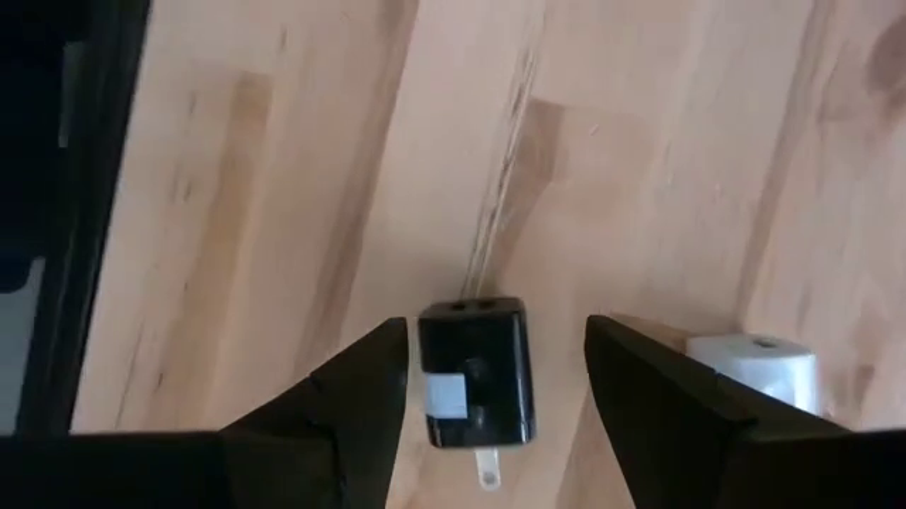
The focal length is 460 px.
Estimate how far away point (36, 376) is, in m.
0.176
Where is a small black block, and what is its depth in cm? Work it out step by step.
Location: (476, 375)
Endpoints: (426, 378), (529, 369)
Apparent size = sqrt((529 - 426)^2 + (378 - 369)^2) = 103 px
Physical size: about 3.0 cm
Depth = focal length * physical size / apparent size = 460 * 3.0 / 103 = 13.4 cm
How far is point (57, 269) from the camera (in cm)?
17.2
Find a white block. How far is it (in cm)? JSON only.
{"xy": [756, 369], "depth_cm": 12.6}
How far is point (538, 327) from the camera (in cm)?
16.0
